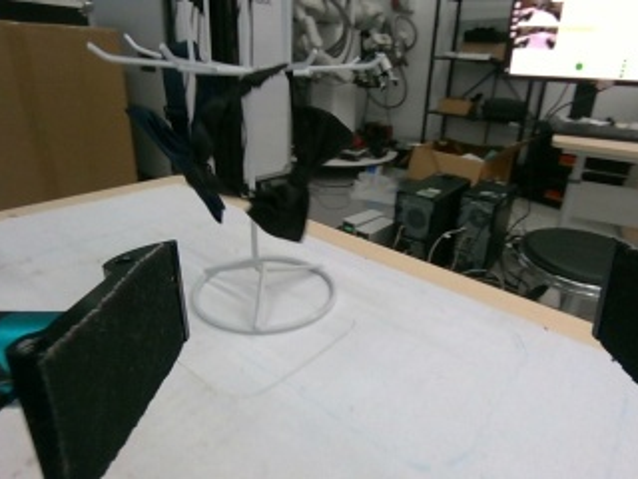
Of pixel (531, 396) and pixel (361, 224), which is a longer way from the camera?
Pixel (361, 224)
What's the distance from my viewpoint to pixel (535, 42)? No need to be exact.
~1.4 m
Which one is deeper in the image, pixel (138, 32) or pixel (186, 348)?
Pixel (138, 32)
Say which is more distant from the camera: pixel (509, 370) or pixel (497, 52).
Pixel (497, 52)
